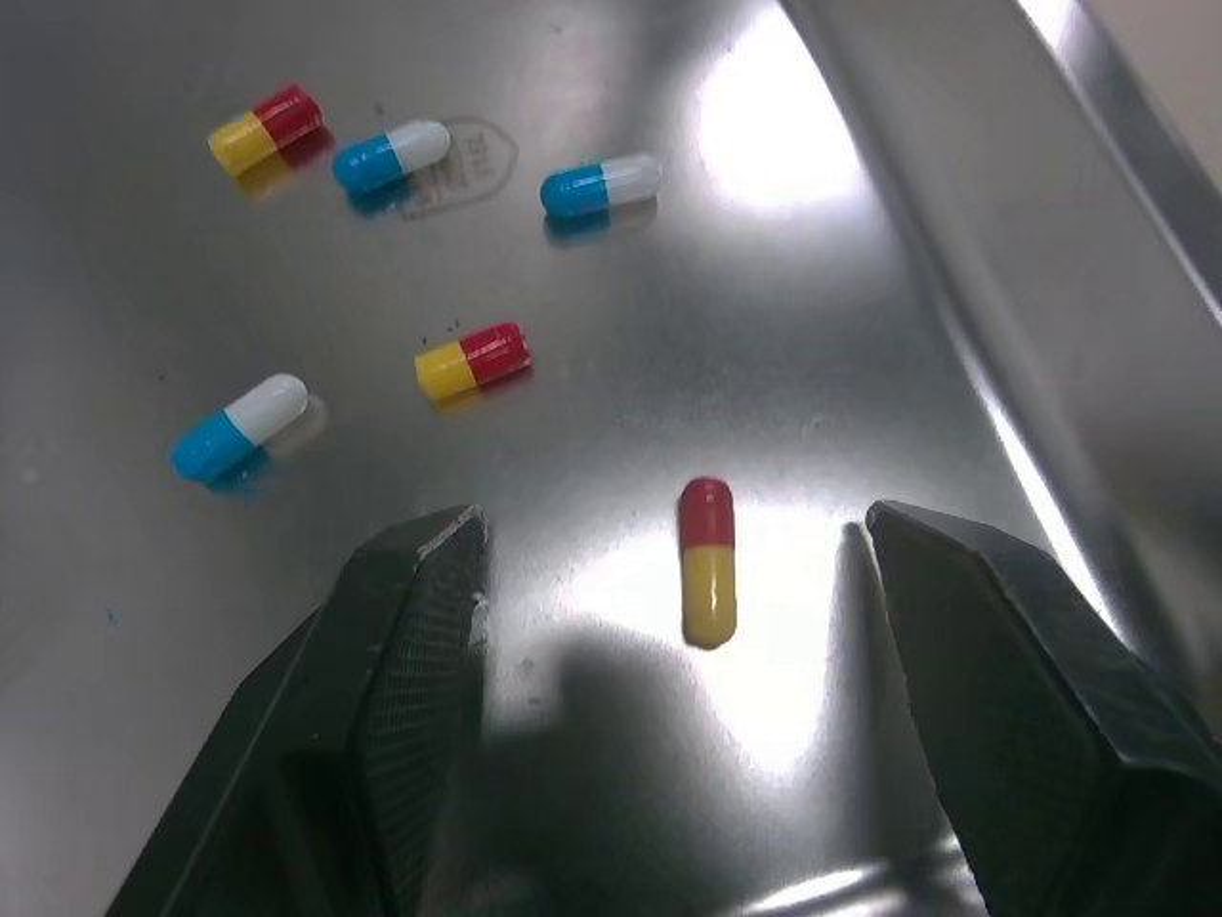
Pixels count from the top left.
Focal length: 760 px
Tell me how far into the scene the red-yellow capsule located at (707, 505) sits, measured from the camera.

about 10.6 cm

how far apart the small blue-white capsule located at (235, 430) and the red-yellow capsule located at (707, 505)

about 6.9 cm

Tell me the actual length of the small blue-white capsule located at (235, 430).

about 2.1 cm

